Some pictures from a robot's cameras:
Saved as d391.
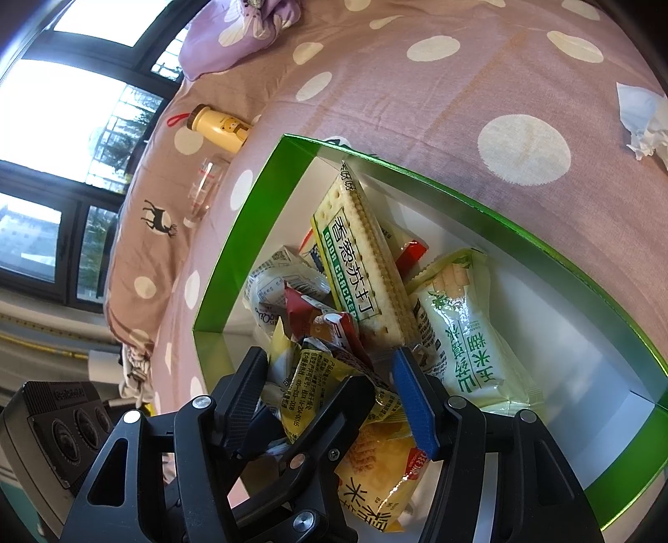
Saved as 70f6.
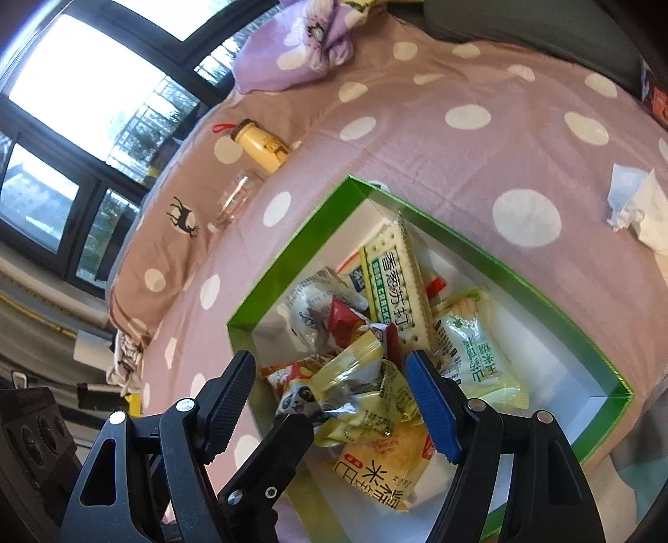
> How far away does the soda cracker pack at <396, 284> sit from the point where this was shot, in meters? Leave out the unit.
0.18
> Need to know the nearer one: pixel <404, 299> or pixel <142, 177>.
pixel <404, 299>
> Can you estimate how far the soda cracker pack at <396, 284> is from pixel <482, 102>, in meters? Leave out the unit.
0.32
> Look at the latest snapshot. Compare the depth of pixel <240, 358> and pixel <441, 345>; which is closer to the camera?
pixel <240, 358>
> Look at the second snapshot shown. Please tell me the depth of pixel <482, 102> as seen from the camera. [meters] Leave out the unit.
0.25
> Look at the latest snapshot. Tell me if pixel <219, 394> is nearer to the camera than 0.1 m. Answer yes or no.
yes
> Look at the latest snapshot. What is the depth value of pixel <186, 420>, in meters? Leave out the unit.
0.06
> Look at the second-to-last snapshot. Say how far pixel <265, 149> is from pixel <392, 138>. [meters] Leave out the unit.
0.22
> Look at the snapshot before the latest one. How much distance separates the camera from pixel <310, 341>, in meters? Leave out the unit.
0.11
